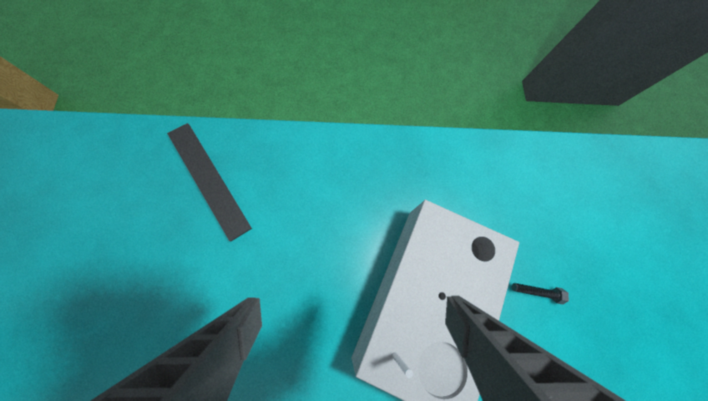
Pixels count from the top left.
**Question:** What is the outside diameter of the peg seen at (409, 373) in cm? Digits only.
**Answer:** 0.4

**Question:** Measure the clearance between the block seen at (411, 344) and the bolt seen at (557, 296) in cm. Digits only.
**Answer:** 2.7

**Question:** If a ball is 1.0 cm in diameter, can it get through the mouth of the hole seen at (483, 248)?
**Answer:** yes

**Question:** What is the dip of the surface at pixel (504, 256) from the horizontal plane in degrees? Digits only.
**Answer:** 0

